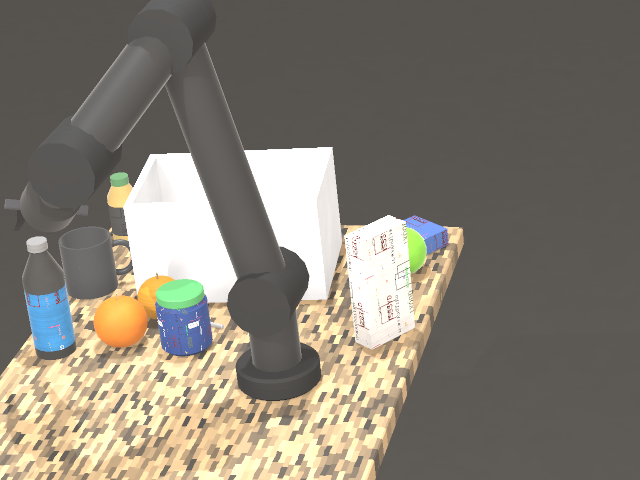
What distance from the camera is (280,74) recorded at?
6.488m

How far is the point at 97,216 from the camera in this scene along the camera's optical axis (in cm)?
558.2

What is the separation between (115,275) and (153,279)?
0.144m

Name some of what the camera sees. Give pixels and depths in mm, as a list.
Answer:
- bottle (47, 303): 2815 mm
- box (380, 281): 2759 mm

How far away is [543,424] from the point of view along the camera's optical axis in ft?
14.152

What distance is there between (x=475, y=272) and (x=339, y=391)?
2367 millimetres

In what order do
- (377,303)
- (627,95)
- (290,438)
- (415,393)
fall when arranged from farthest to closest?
1. (627,95)
2. (415,393)
3. (377,303)
4. (290,438)

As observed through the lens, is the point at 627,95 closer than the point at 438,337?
No

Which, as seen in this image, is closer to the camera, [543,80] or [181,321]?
[181,321]

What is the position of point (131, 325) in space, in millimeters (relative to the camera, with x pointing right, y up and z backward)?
(-281, -127, -2831)

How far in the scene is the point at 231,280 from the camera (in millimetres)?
2952

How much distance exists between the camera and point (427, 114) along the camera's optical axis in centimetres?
603.7

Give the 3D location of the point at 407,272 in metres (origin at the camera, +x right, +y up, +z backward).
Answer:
(0.128, -0.048, -2.791)

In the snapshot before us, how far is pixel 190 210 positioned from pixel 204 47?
43.7 centimetres

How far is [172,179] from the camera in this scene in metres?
3.098

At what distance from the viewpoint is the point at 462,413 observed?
4391 mm

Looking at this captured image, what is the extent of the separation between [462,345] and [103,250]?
1.827m

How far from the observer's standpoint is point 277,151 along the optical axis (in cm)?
305.5
